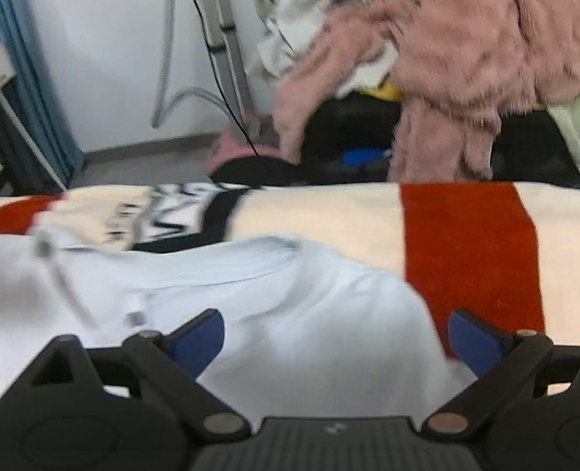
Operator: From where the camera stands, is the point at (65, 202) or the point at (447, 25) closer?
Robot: The point at (65, 202).
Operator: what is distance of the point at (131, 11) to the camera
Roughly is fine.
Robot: Around 45 inches.
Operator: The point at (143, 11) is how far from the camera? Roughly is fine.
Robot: Around 45 inches.
